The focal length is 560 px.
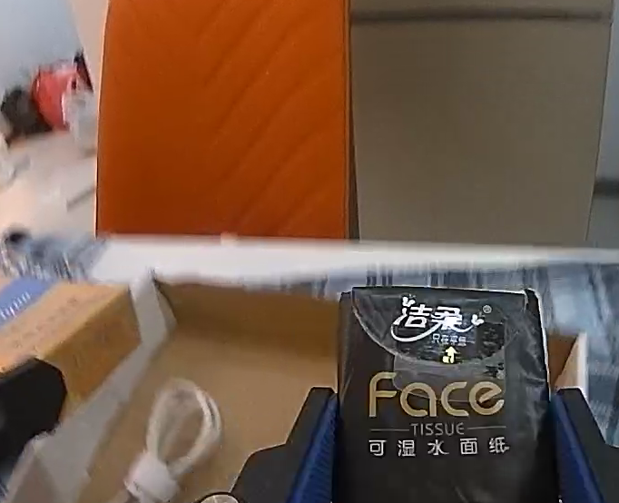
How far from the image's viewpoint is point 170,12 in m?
0.56

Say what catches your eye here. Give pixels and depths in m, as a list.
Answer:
- black Face tissue pack [447,427]: 0.110 m

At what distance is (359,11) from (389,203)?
0.40 m

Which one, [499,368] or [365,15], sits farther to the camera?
[365,15]

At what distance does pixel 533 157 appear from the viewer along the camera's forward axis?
0.96 meters

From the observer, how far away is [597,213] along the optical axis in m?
1.46

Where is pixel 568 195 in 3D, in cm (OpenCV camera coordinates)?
(49.6, -11.1, 99.0)

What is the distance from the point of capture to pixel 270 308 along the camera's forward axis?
0.971ft

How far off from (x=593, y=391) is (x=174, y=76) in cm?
52.3

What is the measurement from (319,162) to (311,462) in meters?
0.44

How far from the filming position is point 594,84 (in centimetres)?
83.5

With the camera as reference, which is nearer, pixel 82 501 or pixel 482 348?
pixel 482 348

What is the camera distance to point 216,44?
545mm

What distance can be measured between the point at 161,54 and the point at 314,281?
1.222 feet

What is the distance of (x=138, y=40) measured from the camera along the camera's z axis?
1.954 feet

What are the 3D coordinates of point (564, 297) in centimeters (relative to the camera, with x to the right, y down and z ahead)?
(15.2, 2.8, 30.9)

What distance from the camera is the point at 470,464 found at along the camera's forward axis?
105 mm
